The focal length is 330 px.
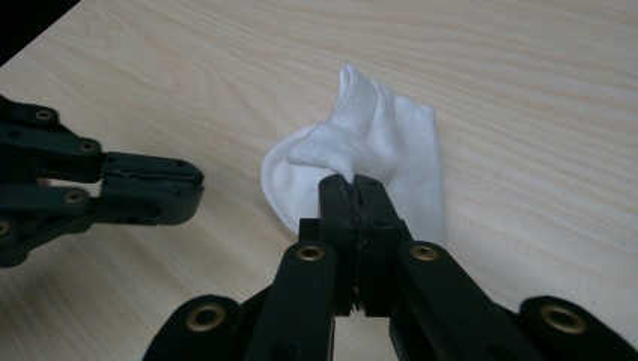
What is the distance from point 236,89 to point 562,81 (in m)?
0.209

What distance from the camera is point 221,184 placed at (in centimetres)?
20.7

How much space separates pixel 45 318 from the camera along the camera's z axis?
0.191m

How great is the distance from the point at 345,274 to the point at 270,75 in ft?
0.630

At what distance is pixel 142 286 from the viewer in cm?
18.8

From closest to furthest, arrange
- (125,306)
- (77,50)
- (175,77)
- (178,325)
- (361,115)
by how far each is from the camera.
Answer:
(178,325)
(361,115)
(125,306)
(175,77)
(77,50)

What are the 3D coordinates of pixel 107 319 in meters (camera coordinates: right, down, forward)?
(-0.119, 0.079, 0.183)

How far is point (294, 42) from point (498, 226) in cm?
18.8

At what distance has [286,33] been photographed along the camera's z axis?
9.99 inches

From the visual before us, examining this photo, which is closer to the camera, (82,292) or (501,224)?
(501,224)

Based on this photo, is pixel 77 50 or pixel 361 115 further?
pixel 77 50

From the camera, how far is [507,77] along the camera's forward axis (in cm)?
19.9

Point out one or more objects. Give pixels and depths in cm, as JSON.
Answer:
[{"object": "bunched cuff", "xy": [331, 151], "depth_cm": 14.3}, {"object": "sock", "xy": [407, 164], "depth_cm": 16.8}]

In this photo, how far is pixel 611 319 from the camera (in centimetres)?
13.9

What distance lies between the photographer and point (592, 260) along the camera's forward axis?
0.492 feet

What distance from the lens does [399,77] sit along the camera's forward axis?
0.215m

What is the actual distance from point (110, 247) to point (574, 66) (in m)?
0.303

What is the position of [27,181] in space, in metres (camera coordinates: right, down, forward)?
(-0.117, 0.000, 0.131)
